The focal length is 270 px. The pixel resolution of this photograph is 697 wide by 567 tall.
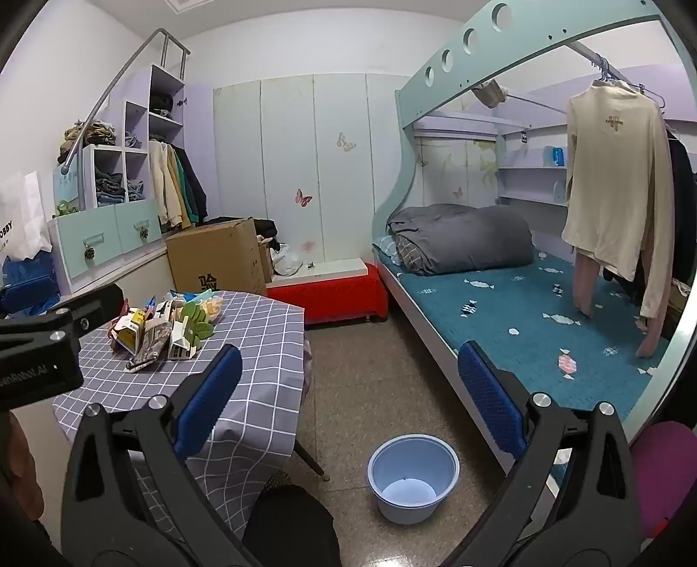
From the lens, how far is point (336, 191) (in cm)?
191.7

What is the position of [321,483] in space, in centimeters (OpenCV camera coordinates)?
(-10.4, 77.3, 73.7)

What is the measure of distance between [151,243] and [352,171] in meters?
1.43

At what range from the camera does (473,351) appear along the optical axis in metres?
0.10

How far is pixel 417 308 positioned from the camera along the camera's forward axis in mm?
1173

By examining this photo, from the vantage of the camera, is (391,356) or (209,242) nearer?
(209,242)

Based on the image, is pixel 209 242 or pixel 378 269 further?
pixel 378 269

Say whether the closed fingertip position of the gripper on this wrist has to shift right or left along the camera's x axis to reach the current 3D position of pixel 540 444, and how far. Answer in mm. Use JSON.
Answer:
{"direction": "right", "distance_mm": 49}

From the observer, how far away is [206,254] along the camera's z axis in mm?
1221

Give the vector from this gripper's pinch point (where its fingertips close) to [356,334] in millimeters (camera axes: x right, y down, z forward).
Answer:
(42, 399, 1615)

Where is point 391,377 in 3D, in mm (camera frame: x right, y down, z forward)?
(213, 561, 1300)

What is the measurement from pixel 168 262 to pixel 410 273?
1.36 meters

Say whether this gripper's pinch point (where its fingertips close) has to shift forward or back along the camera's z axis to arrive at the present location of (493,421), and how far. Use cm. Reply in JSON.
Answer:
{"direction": "back", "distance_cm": 5.7}

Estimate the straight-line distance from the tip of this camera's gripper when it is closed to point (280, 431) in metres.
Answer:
0.26

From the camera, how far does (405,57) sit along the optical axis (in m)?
1.66

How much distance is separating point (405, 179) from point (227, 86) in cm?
160.0

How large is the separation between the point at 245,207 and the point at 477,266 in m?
1.63

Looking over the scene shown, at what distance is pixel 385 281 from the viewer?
5.976 feet

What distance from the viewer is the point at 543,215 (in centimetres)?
161.5

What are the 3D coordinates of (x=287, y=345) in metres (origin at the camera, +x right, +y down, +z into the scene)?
(-0.104, 0.126, 0.424)

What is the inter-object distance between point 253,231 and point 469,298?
122.5 centimetres

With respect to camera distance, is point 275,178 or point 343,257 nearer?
point 275,178

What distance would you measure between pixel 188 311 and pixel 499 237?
1.54 meters

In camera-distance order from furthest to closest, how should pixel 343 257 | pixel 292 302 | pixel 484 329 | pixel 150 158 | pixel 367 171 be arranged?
pixel 343 257 > pixel 367 171 > pixel 292 302 > pixel 150 158 > pixel 484 329

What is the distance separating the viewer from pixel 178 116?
1472 mm

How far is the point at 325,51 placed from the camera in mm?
1588

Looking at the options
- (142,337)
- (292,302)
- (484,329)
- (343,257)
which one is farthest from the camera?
(343,257)
